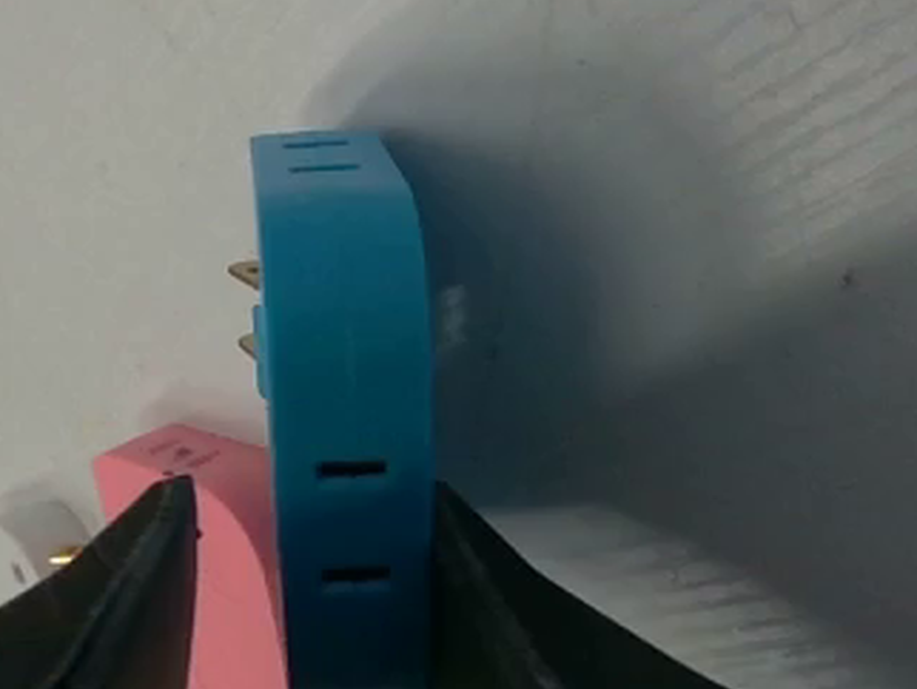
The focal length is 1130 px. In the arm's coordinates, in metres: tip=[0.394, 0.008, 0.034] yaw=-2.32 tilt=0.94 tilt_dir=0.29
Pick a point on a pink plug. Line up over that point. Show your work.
Pink plug: pixel (237, 642)
Where the gripper would land: (430, 445)
Gap right in the picture ≈ -0.027 m
Gap up in the picture ≈ -0.046 m
Picture right, in the arm's axes = (cos(yaw), sin(yaw)) = (cos(-2.32), sin(-2.32)) = (-0.681, -0.732)
Picture up, in the arm's axes = (-sin(yaw), cos(yaw)) = (0.732, -0.681)
Move = gap right × picture right + gap up × picture up = -0.027 × (-0.681, -0.732) + (-0.046) × (0.732, -0.681) = (-0.015, 0.051) m
Target = tip + move = (0.394, 0.008) + (-0.015, 0.051) = (0.379, 0.059) m
Length of the move = √((-0.015)² + 0.051²) = 0.053 m
Already lined up (within 0.02 m)? 0.053 ≥ 0.02, so no
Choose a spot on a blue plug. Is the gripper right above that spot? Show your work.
Blue plug: pixel (351, 411)
Where the gripper would land: (430, 445)
Gap right in the picture ≈ 0.021 m (as if seen from straight overhead; perspective puts the point's pixel left of the landing spot)
Gap up in the picture ≈ 0.026 m
Picture right, in the arm's axes = (cos(yaw), sin(yaw)) = (cos(-2.32), sin(-2.32)) = (-0.681, -0.732)
Picture up, in the arm's axes = (-sin(yaw), cos(yaw)) = (0.732, -0.681)
Move = gap right × picture right + gap up × picture up = 0.021 × (-0.681, -0.732) + 0.026 × (0.732, -0.681) = (0.005, -0.033) m
Target = tip + move = (0.394, 0.008) + (0.005, -0.033) = (0.399, -0.025) m
Length of the move = √(0.005² + (-0.033)²) = 0.033 m
Lined up (within 0.02 m)? 0.033 ≥ 0.02, so no
